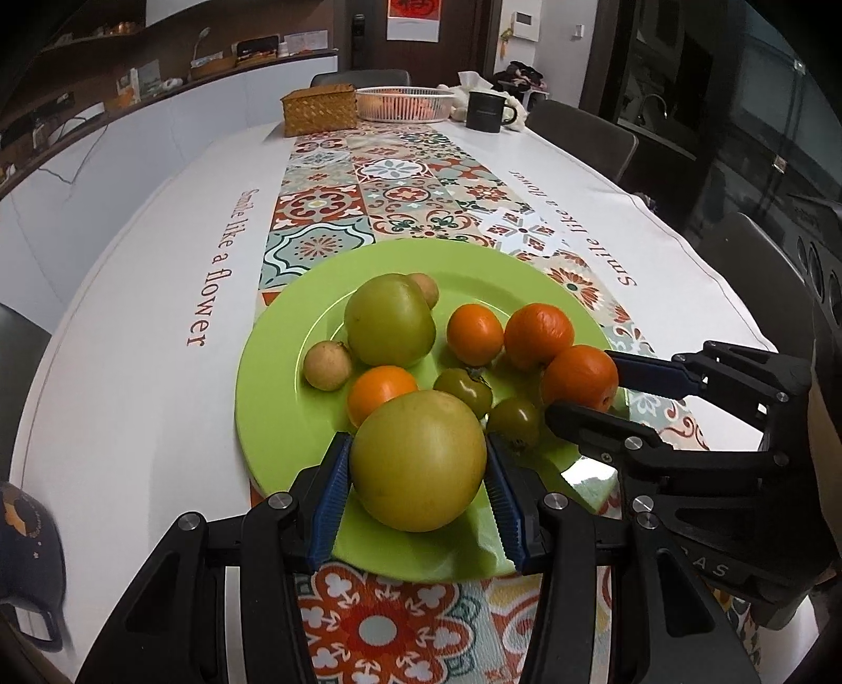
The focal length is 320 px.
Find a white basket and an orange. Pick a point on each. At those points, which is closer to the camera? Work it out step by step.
White basket: pixel (401, 103), depth ≈ 55.2 cm
Orange: pixel (474, 331), depth ≈ 16.5 cm
Depths: 16.5 < 55.2
Closer: orange
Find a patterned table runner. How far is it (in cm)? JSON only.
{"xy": [369, 183], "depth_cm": 35.1}
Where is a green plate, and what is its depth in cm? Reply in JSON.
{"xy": [288, 421], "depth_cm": 14.6}
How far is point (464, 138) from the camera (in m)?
0.534
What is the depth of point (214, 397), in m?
0.167
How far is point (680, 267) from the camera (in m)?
0.308
